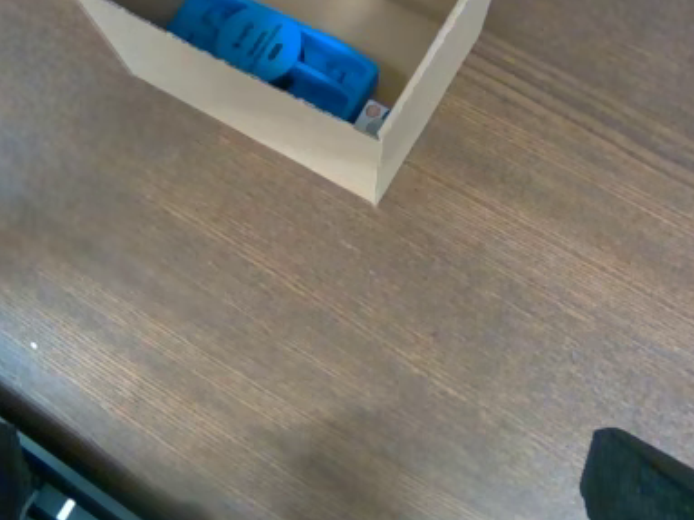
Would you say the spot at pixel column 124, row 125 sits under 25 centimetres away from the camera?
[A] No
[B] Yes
[A]
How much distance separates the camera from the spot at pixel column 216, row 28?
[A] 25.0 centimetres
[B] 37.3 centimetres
[B]
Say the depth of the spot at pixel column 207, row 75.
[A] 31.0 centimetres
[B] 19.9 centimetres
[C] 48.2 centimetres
[A]
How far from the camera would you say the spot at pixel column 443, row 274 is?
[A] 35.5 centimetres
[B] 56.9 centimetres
[A]
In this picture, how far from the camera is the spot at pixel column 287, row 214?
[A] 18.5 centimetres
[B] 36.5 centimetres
[B]
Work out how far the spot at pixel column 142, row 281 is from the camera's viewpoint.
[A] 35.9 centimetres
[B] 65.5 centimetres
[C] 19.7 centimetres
[A]
